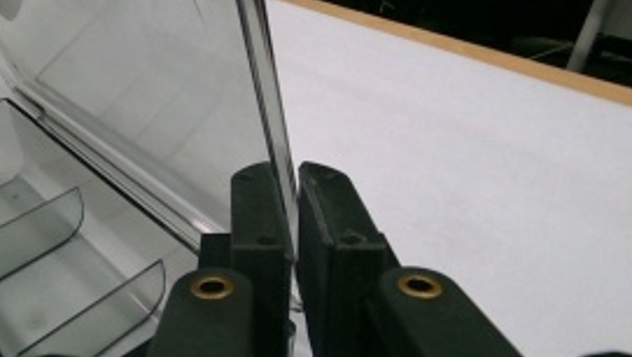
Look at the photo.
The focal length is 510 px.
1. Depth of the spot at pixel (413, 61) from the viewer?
It's 37.6 centimeters away.
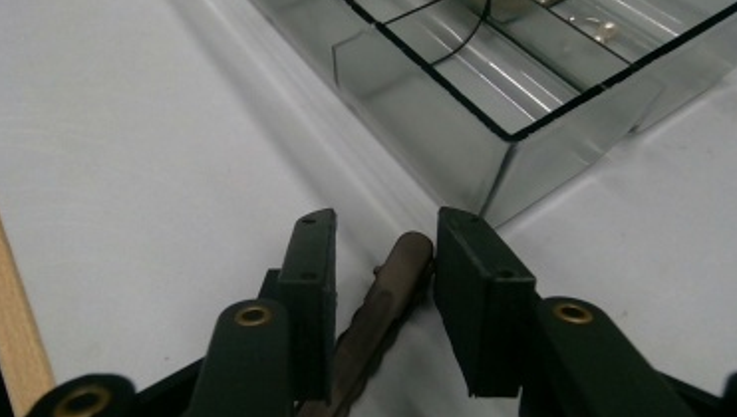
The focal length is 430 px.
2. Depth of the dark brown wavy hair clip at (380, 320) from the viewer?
It's 10.2 centimeters away.
